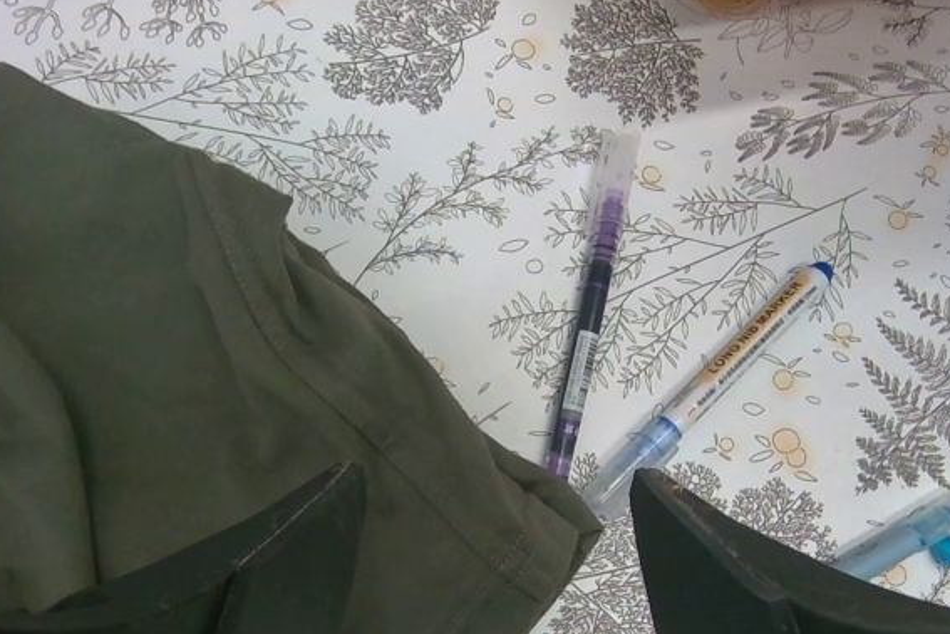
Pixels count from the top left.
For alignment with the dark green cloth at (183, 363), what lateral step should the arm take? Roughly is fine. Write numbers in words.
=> ten centimetres to the left
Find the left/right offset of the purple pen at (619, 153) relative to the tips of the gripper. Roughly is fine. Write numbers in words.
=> five centimetres to the right
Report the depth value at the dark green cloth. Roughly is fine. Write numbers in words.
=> twenty-one centimetres
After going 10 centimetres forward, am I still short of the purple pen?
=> yes
